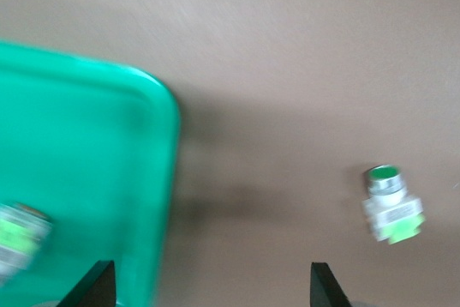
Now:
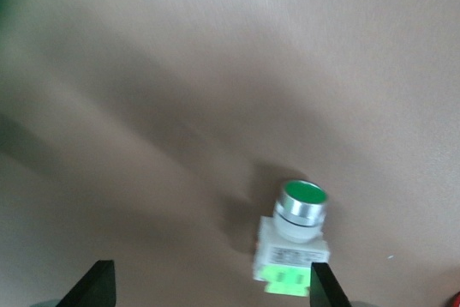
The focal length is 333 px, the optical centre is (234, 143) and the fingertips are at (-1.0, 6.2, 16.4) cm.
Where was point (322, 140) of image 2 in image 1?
[376, 137]
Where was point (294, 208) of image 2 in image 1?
[381, 185]
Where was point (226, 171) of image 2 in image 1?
[328, 184]
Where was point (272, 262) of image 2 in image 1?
[387, 222]
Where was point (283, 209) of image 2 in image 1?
[375, 189]
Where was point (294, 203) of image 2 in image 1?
[379, 183]
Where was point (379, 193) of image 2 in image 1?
[427, 149]
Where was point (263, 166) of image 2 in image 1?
[348, 170]
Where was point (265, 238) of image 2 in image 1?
[373, 212]
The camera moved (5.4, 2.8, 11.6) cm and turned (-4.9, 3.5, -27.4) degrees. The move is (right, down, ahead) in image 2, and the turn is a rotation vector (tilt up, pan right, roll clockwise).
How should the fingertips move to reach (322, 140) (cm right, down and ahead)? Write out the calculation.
In image 1: (376, 137)
Lens distortion: small
With the camera's turn undone = (376, 137) rotated by (4.9, -3.5, 27.4) degrees = (347, 170)
Disparity in y = 170 - 140 = 30 px
Pixels from centre = 170 - 143 = 27 px
Depth = (focal length · move down - pixels from centre · move ahead) / disparity = (333 · 2.8 - 27 · 11.6) / 30 = (932.4 - 313.2) / 30 = 619.2 / 30 = 20.6 cm
Right of the camera = (x - centre x) · depth / focal length = (322 - 234) · 20.6 / 333 = 5.4 cm
Down from the camera = (y - centre y) · depth / focal length = (140 - 143) · 20.6 / 333 = -0.2 cm
Offset = (right, down, depth) - fingertips = (5.4, -0.2, 20.6) - (-1.0, 6.2, 16.4) = (6.4, -6.4, 4.2) cm
If I closed now, would that point be between the fingertips? no
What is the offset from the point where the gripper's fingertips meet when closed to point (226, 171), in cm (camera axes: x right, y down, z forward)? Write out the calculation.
In image 1: (328, 184)
Lens distortion: small
With the camera's turn undone = (328, 184) rotated by (4.9, -3.5, 27.4) degrees = (284, 189)
Disparity in x = 284 - 226 = 58 px
Pixels from centre = 284 - 234 = 50 px
Depth = (focal length · move right - pixels from centre · move ahead) / disparity = (333 · 5.4 - 50 · 11.6) / 58 = (1798.2 - 580) / 58 = 1218.2 / 58 = 21.0 cm
Right of the camera = (x - centre x) · depth / focal length = (226 - 234) · 21.0 / 333 = -0.5 cm
Down from the camera = (y - centre y) · depth / focal length = (171 - 143) · 21.0 / 333 = 1.8 cm
Offset = (right, down, depth) - fingertips = (-0.5, 1.8, 21.0) - (-1.0, 6.2, 16.4) = (0.5, -4.4, 4.6) cm
If I closed now, would that point be between the fingertips? no
